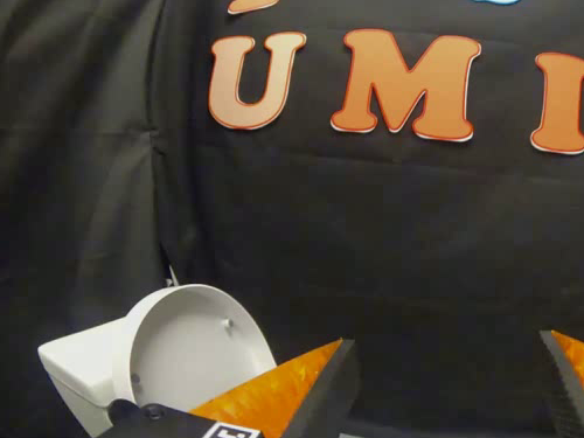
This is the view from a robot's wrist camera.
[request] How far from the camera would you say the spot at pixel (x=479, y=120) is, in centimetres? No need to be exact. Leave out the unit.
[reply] 93
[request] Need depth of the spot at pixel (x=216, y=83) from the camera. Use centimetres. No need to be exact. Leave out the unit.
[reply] 128
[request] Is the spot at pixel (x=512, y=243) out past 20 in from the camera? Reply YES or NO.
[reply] YES
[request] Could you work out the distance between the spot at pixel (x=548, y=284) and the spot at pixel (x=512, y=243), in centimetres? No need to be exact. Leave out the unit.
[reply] 18
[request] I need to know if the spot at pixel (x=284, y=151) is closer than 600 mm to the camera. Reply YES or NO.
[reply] NO
